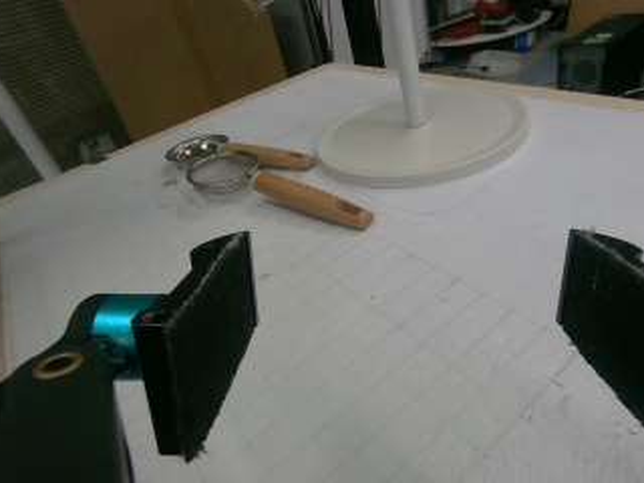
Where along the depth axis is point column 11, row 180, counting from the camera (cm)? Roughly 214.9 cm
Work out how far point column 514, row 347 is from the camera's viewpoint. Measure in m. Roughly 0.206 m
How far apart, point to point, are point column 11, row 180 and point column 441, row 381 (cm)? Roughly 247.2 cm
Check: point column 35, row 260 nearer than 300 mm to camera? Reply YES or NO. NO
